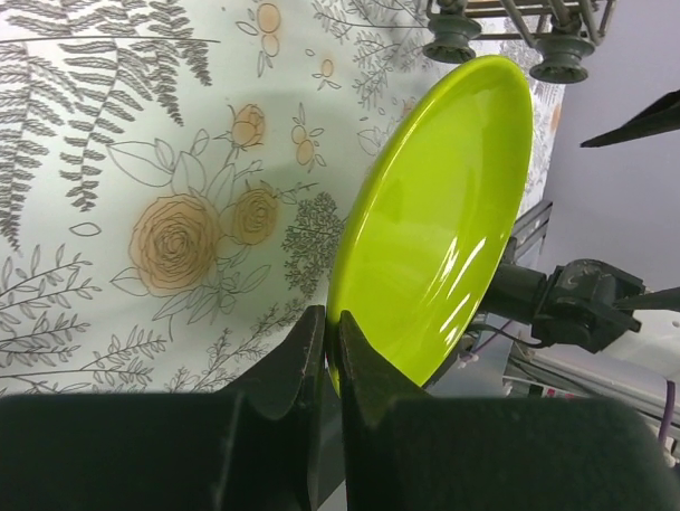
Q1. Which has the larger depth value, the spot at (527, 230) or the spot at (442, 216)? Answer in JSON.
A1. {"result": "spot at (527, 230)"}

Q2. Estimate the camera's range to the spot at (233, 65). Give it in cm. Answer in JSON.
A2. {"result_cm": 17.0}

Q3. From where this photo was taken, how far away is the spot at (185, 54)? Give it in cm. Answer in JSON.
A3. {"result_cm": 15.3}

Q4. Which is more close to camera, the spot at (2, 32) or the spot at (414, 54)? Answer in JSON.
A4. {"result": "spot at (2, 32)"}

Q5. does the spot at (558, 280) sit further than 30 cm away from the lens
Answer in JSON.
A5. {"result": true}

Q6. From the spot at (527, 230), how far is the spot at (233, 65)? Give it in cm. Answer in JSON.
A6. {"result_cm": 57.9}

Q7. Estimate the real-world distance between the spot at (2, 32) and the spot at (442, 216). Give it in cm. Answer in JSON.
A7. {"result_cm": 17.3}

